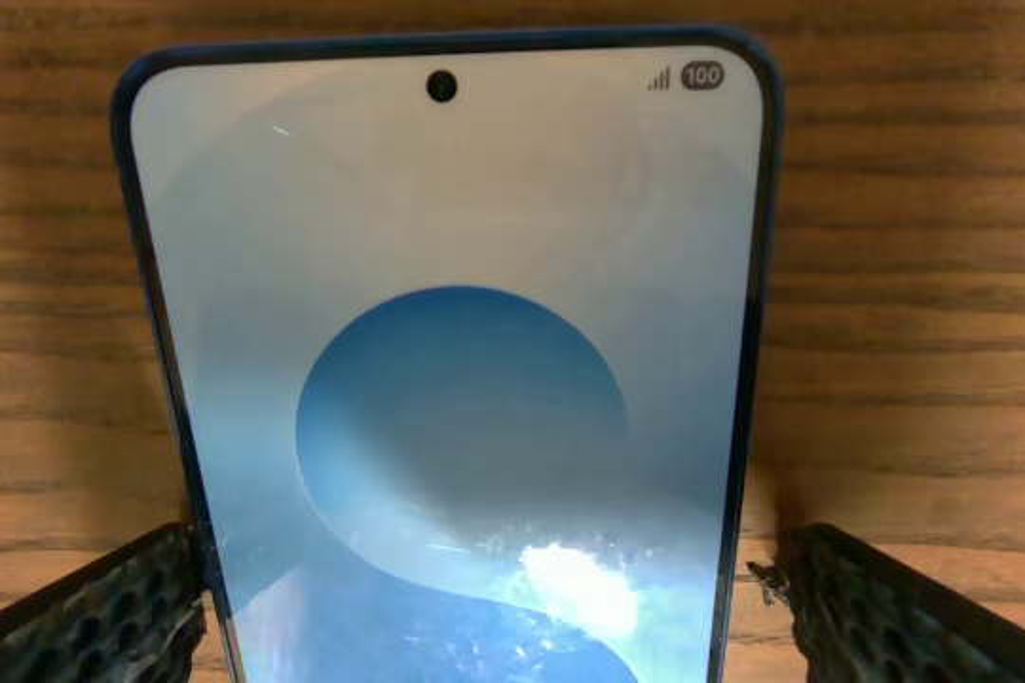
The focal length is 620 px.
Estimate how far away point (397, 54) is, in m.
0.066
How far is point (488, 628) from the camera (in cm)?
9.0
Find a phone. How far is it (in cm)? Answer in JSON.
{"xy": [450, 215], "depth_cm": 7.0}
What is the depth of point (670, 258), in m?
0.072
